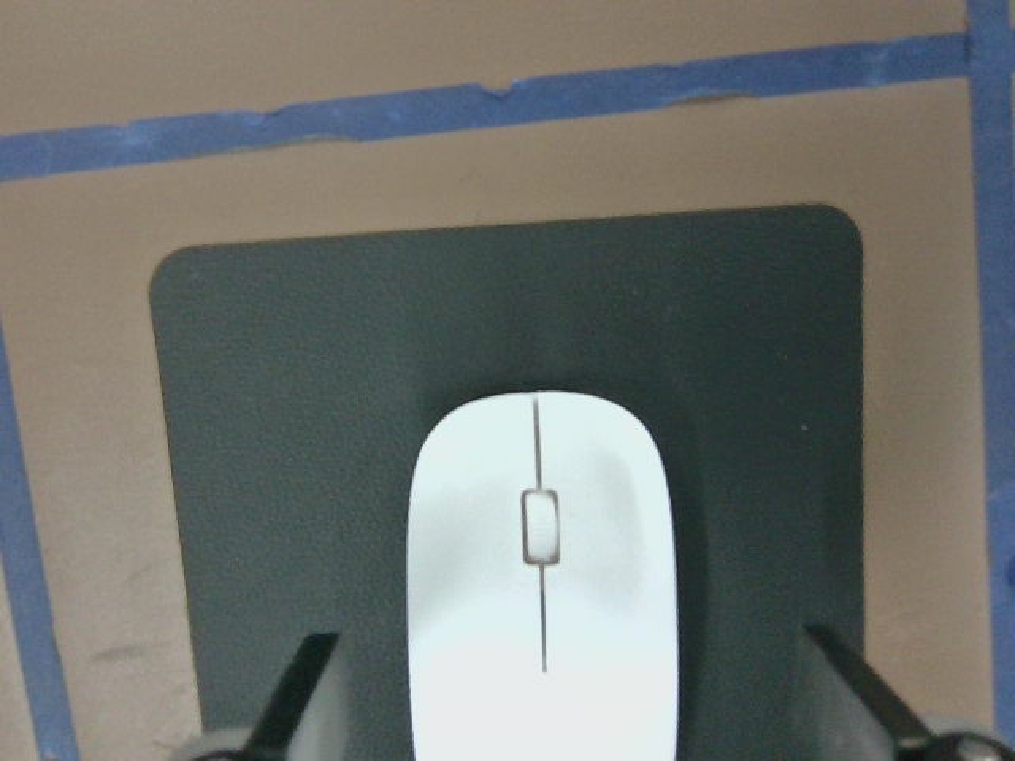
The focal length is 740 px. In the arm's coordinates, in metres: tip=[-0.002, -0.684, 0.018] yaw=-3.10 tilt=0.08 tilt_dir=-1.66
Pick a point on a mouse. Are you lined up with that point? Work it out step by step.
Mouse: at (541, 569)
Going straight down, the gripper lands at: (564, 641)
Offset right in the picture: about -0.004 m
Offset up in the picture: about 0.016 m
Picture right, in the arm's axes = (cos(yaw), sin(yaw)) = (cos(-3.10), sin(-3.10)) = (-0.999, -0.042)
Picture up, in the arm's axes = (-sin(yaw), cos(yaw)) = (0.042, -0.999)
Move = offset right * picture right + offset up * picture up = -0.004 * (-0.999, -0.042) + 0.016 * (0.042, -0.999) = (0.005, -0.016) m
New position = tip + move = (-0.002, -0.684) + (0.005, -0.016) = (0.003, -0.700) m
Distance to move = sqrt(0.005^2 + (-0.016)^2) = 0.017 m
Lined up (within 0.02 m)? 0.017 < 0.02, so yes
